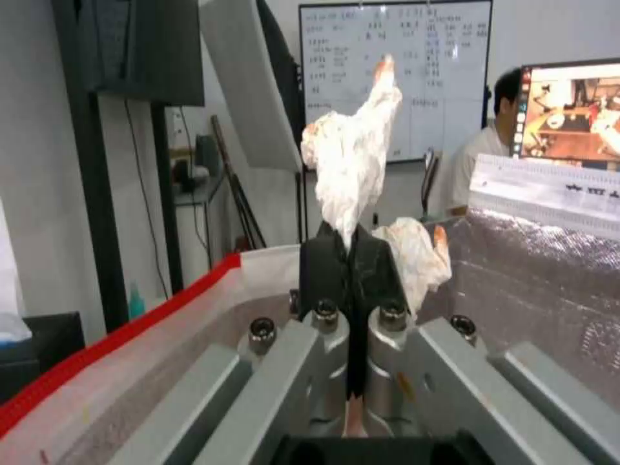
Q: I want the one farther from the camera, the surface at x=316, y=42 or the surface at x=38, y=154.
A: The surface at x=316, y=42.
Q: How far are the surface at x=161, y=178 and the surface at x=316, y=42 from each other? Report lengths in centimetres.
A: 171 cm.
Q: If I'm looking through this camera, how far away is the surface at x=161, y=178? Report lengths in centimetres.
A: 123 cm.
